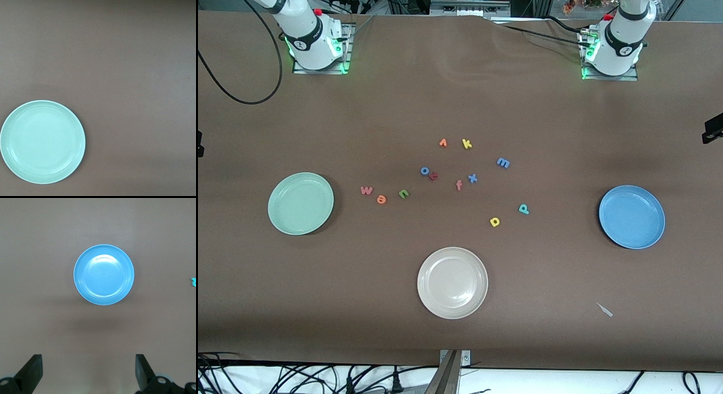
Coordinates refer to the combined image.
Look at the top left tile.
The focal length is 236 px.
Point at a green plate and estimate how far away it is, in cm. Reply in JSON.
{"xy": [42, 142], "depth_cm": 56.8}
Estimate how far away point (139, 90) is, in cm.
56.9
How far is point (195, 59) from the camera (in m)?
0.565
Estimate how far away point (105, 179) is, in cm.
59.0
